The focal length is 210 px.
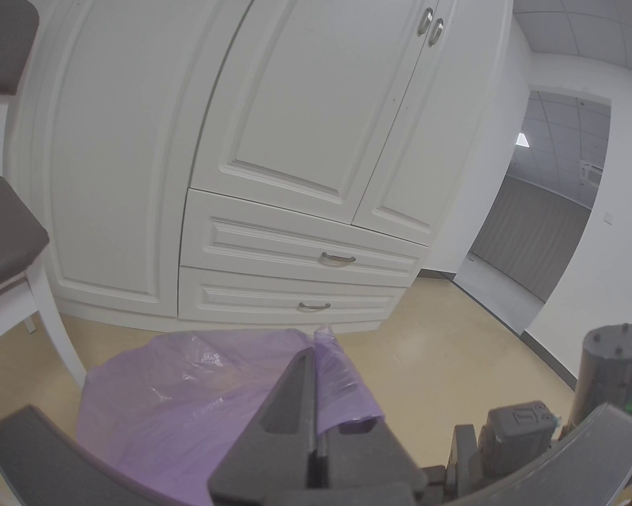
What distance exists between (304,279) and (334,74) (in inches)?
19.94

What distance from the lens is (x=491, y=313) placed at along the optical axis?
5.386 ft

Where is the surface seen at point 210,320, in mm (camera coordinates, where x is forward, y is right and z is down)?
(546, -302, 196)

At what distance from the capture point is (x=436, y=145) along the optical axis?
521 mm

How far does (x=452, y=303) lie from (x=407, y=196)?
1.42 m

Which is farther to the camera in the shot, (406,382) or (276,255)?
(406,382)

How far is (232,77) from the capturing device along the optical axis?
0.29 meters

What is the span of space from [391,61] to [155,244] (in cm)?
68.2

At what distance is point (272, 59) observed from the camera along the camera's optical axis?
0.29 meters

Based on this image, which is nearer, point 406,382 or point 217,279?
point 217,279

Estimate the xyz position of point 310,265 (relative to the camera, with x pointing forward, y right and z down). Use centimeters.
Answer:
(56.4, -1.4, 3.3)

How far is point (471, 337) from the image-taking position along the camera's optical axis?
3.654ft

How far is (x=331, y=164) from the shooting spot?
449mm

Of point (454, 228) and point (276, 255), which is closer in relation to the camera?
point (276, 255)

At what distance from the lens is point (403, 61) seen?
36.5cm

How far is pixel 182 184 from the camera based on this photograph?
35.5 cm

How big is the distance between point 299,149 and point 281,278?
0.33m

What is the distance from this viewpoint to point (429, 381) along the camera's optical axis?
2.320ft

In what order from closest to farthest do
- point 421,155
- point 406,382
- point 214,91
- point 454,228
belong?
point 214,91, point 421,155, point 406,382, point 454,228

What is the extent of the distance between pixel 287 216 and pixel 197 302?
0.33 meters

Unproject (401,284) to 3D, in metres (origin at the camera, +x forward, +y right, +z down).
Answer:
(0.776, 0.331, 0.124)

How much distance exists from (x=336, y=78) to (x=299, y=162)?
0.20 metres

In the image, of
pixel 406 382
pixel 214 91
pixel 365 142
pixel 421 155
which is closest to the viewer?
pixel 214 91
